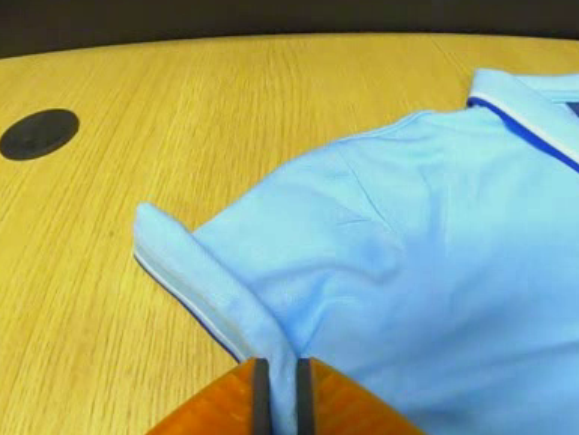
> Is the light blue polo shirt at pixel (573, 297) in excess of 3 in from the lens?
Yes
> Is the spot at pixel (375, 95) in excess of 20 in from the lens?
No
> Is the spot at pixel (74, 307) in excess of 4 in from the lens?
Yes
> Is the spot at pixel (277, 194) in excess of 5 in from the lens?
Yes
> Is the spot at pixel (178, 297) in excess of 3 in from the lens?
Yes
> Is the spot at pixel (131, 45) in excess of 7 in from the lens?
Yes
